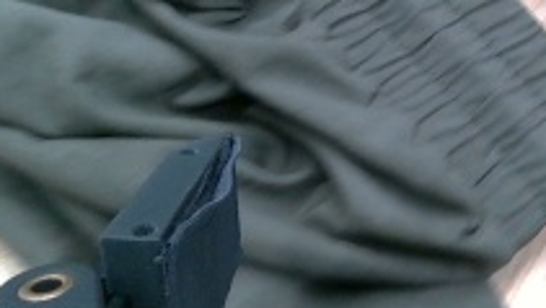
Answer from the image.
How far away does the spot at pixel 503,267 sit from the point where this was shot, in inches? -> The spot at pixel 503,267 has a depth from the camera of 5.9 inches.
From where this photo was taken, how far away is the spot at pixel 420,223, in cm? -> The range from the camera to the spot at pixel 420,223 is 14.3 centimeters.
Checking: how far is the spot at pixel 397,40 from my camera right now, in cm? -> From where the picture was taken, the spot at pixel 397,40 is about 17.4 centimeters away.
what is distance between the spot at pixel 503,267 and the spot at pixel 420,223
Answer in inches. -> Measured in 3D, the distance from the spot at pixel 503,267 to the spot at pixel 420,223 is 1.2 inches.
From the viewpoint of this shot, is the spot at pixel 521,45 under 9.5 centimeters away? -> No.
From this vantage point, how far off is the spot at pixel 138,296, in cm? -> Relative to the camera, the spot at pixel 138,296 sits at a depth of 7.0 centimeters.
